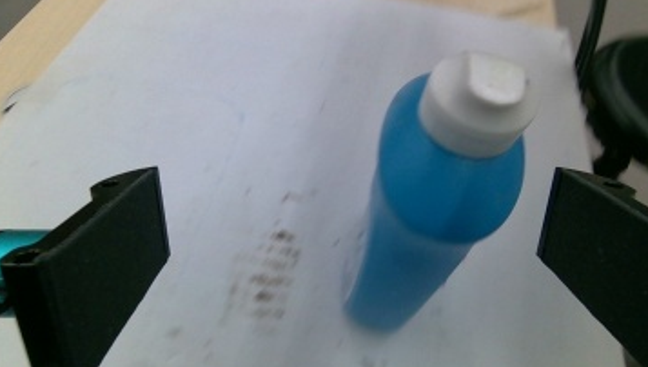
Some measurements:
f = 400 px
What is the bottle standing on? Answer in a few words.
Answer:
A smudged, whitish sheet
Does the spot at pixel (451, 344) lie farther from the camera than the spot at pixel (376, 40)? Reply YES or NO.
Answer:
NO
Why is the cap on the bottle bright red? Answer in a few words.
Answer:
It isn't red; it's white.
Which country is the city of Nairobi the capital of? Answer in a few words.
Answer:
Kenya, in East Africa
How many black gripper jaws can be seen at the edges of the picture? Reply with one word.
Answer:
Two
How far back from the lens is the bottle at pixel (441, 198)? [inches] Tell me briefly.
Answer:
Relative to the camera, the bottle at pixel (441, 198) sits at a depth of 5.3 inches.
